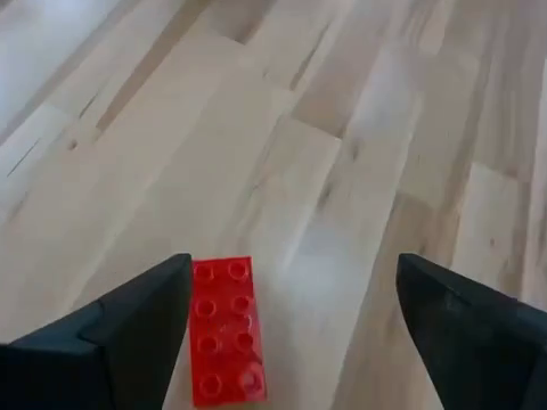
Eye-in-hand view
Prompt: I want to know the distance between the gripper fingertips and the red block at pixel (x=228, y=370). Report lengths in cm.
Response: 7.5 centimetres

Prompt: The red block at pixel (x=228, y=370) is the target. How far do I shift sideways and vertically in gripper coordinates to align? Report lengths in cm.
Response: left 2.6 centimetres, down 6.5 centimetres

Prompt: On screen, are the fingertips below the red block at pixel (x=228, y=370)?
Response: no

